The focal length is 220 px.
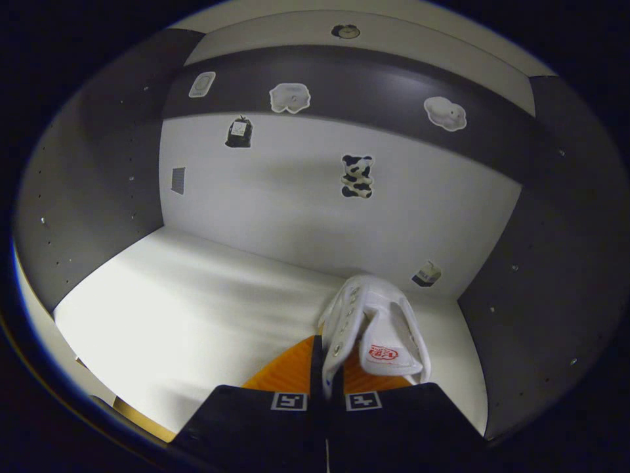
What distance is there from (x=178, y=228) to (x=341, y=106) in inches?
12.49

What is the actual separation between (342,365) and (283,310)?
0.426 feet

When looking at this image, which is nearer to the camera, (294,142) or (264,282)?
(294,142)

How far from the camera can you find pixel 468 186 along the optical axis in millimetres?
184

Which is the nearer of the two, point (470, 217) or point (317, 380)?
point (317, 380)

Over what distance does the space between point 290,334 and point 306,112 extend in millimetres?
258

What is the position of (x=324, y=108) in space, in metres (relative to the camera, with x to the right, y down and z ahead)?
(0.008, -0.152, 0.182)

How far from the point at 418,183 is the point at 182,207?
0.325m

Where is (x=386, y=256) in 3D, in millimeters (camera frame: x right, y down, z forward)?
(89, 28, 249)

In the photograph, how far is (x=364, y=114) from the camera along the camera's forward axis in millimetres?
178

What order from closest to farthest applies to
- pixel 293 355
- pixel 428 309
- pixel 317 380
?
pixel 317 380
pixel 293 355
pixel 428 309

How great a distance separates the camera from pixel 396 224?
227 mm

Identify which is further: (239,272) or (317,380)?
(239,272)

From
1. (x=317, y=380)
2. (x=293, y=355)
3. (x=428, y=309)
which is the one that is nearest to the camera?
(x=317, y=380)

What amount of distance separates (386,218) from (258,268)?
177mm

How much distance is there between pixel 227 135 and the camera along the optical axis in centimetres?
21.4

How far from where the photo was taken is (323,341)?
0.410ft

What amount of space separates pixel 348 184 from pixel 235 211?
149mm

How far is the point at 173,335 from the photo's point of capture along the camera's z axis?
14.7 cm

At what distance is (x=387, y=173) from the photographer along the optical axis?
203mm

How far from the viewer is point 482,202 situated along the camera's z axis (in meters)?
0.186

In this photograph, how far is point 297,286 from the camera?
0.827ft

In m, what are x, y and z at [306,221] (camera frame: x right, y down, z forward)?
(-0.011, -0.021, 0.250)
